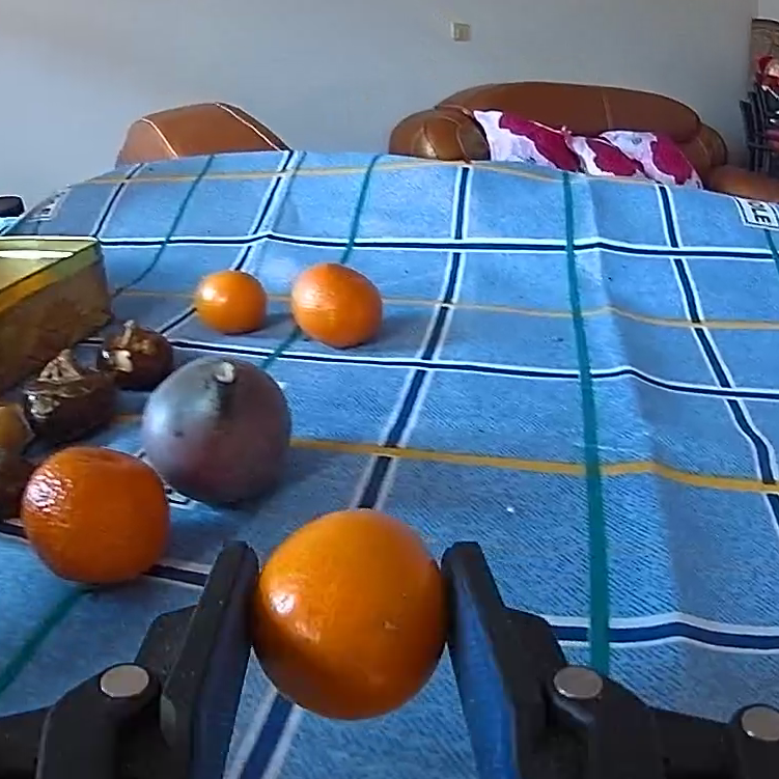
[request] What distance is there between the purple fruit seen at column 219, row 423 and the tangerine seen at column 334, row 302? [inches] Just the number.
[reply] 5.4
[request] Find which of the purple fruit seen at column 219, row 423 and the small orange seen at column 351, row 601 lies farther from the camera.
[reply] purple fruit
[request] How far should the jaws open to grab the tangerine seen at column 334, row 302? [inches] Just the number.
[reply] 1.9
